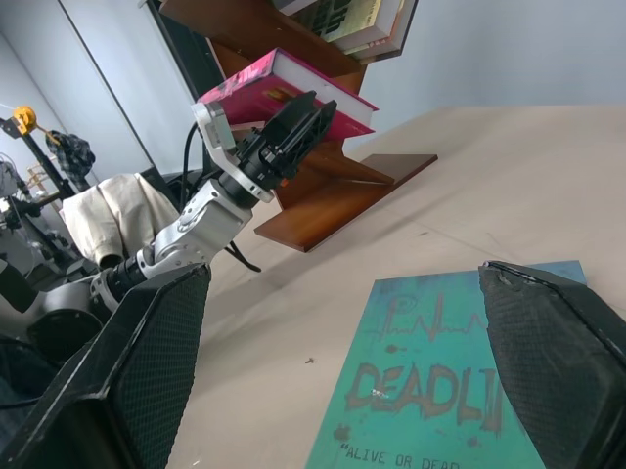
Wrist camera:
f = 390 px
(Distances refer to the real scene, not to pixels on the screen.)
Query: distance from pixel x=276, y=99 to pixel x=375, y=438?
Result: 37.9 cm
Query: distance from pixel x=452, y=188 to pixel x=124, y=355?
Result: 51.5 cm
Query: distance from pixel x=238, y=356 to pixel x=463, y=318?
Result: 22.4 cm
Query: Pixel x=330, y=231 or pixel x=124, y=355: which one is farther away from the camera?
Result: Pixel x=330, y=231
Query: is pixel x=452, y=188 closer than 30 cm to the camera
Result: No
Query: camera to pixel x=375, y=438 distance pls
Result: 22.1 cm
Query: How far is pixel x=238, y=356 from me, looking through this camera?
Result: 38.7 cm
Query: Range to pixel x=463, y=318?
Result: 27.3 cm
